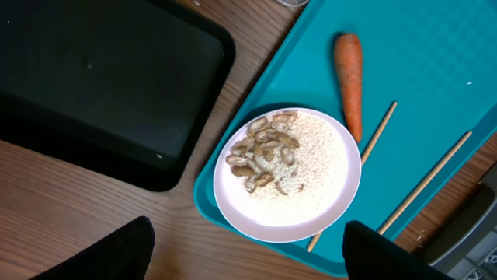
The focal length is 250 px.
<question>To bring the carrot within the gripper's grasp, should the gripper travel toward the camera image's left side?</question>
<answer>no</answer>
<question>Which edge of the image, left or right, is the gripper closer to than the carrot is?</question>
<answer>left</answer>
